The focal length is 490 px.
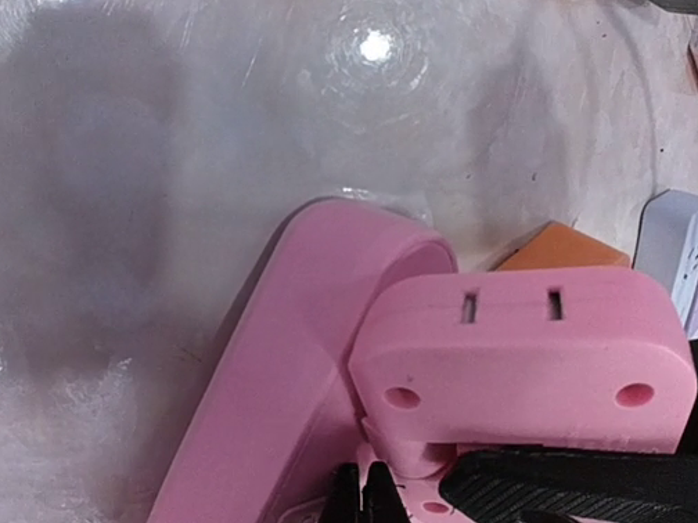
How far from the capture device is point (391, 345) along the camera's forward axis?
0.250 ft

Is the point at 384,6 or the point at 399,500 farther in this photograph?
the point at 384,6

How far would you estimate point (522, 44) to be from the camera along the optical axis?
128mm

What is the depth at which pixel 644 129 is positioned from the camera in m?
0.187

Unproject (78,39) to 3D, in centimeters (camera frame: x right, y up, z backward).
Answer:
(-4.9, 3.9, -7.2)

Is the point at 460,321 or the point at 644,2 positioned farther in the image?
the point at 644,2

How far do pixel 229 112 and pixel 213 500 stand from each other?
0.257 feet

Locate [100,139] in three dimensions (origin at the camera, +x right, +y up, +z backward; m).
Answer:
(-0.047, 0.022, -0.081)

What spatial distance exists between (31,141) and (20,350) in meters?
0.044

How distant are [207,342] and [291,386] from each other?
1.27 inches

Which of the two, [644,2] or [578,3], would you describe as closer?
[578,3]

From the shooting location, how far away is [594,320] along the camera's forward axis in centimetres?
6.4

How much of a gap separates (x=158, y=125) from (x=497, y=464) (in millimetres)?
88

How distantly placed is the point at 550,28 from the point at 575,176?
5.7 cm

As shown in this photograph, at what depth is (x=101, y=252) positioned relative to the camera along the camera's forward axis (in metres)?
0.090

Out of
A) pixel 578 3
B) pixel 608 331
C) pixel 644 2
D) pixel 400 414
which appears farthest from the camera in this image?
pixel 644 2

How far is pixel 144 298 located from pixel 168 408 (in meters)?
0.031

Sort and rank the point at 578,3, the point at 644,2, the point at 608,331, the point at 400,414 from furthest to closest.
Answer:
the point at 644,2 → the point at 578,3 → the point at 400,414 → the point at 608,331

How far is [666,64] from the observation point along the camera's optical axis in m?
0.182

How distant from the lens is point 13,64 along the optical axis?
0.067 m

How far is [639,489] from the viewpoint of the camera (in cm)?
6.6

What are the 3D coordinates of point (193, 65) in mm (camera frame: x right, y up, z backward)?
(-30, 37, -86)

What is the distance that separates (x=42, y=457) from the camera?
0.096 metres
